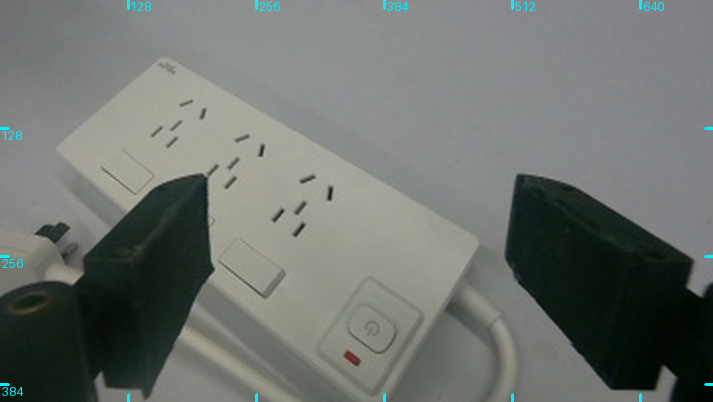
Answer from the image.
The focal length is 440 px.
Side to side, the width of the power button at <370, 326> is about 2 centimetres.
